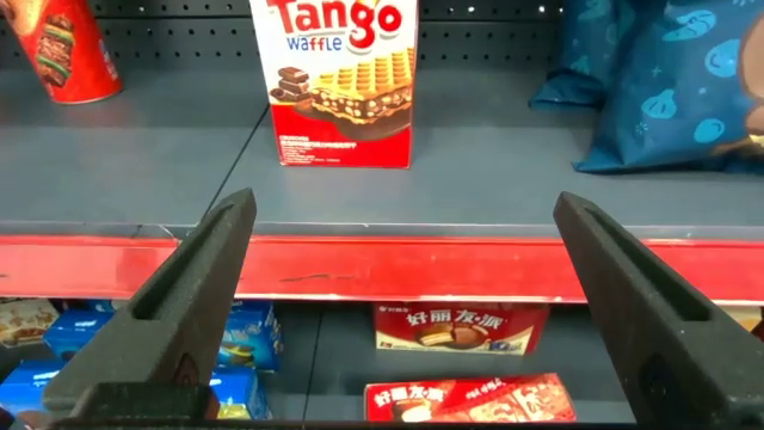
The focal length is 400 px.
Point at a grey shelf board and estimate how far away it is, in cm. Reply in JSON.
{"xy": [353, 364], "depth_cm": 60.7}
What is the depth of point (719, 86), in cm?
24.3
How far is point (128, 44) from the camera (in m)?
0.449
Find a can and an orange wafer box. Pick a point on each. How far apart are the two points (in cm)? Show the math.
Can: pixel (54, 24), depth ≈ 34.2 cm
Orange wafer box: pixel (338, 43), depth ≈ 23.0 cm
Offset across the image ≈ 26.6 cm
Depth offset = 34.2 - 23.0 = 11.2 cm
Distance = √(offset across the image² + depth offset²) = √(26.6² + 11.2²) = 28.9 cm
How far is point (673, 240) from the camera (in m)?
0.239
